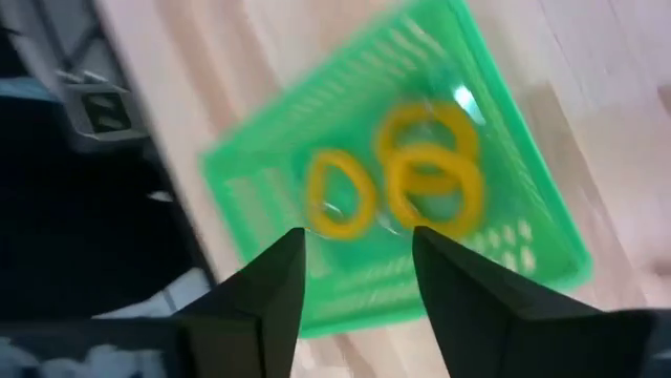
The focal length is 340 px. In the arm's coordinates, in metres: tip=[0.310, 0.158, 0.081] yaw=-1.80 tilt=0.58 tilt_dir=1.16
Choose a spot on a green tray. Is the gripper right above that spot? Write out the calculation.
Green tray: pixel (417, 58)
Spot straight below the gripper: (441, 188)
Gap right in the image ≈ -0.013 m
Gap up in the image ≈ 0.063 m
Image right, in the arm's axes = (cos(yaw), sin(yaw)) = (cos(-1.80), sin(-1.80)) = (-0.227, -0.974)
Image up, in the arm's axes = (-sin(yaw), cos(yaw)) = (0.974, -0.227)
Move = gap right * image right + gap up * image up = -0.013 * (-0.227, -0.974) + 0.063 * (0.974, -0.227) = (0.064, -0.002) m
New position = tip + move = (0.310, 0.158) + (0.064, -0.002) = (0.374, 0.156) m
Length of the move = sqrt(0.064^2 + (-0.002)^2) = 0.064 m
Lined up (within 0.02 m)? 0.064 >= 0.02, so no
